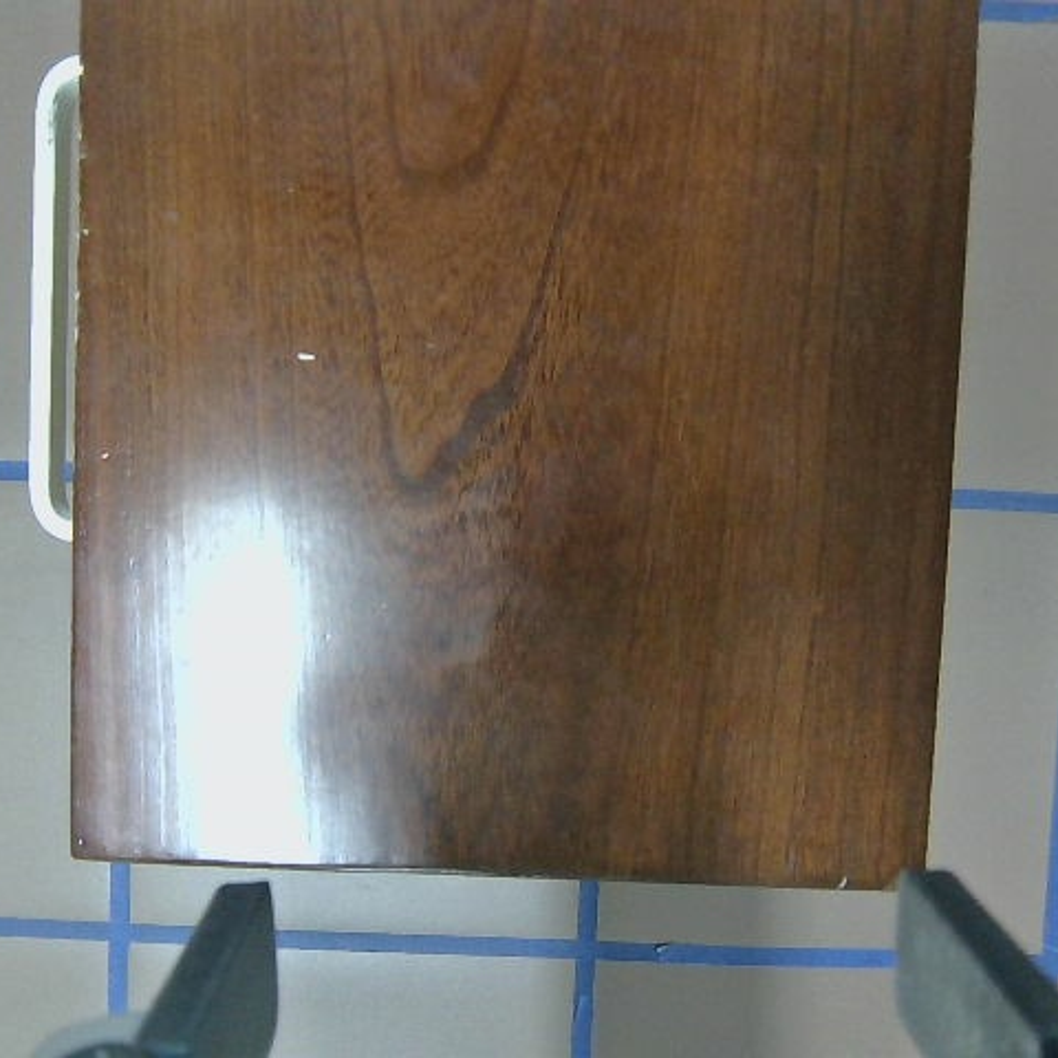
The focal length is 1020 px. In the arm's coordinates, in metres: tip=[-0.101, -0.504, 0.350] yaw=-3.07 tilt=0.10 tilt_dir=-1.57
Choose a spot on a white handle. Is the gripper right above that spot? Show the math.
White handle: at (56, 115)
Going straight down, the gripper lands at: (543, 717)
Offset right in the picture ~ -0.169 m
Offset up in the picture ~ 0.208 m
Picture right, in the arm's axes = (cos(yaw), sin(yaw)) = (cos(-3.07), sin(-3.07)) = (-0.997, -0.072)
Picture up, in the arm's axes = (-sin(yaw), cos(yaw)) = (0.072, -0.997)
Move = offset right * picture right + offset up * picture up = -0.169 * (-0.997, -0.072) + 0.208 * (0.072, -0.997) = (0.183, -0.195) m
New position = tip + move = (-0.101, -0.504) + (0.183, -0.195) = (0.082, -0.699) m
Distance to move = sqrt(0.183**2 + (-0.195)**2) = 0.267 m
Lined up (within 0.02 m)? 0.267 >= 0.02, so no
